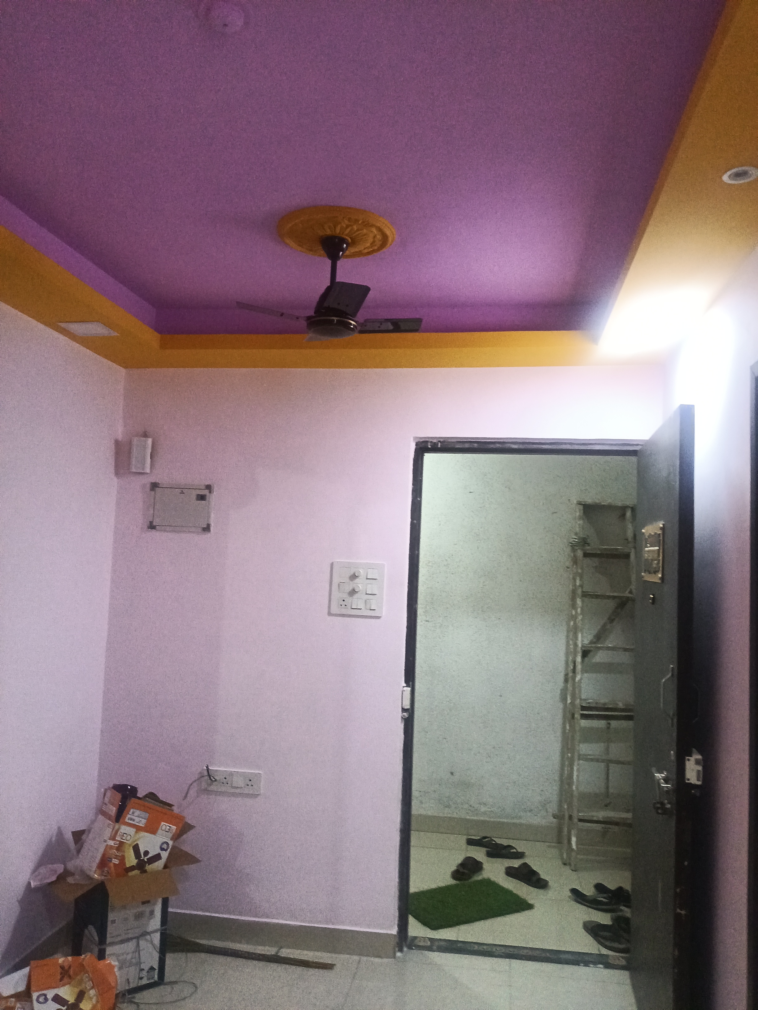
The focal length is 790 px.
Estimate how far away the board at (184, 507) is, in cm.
339.0
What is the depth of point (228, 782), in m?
3.255
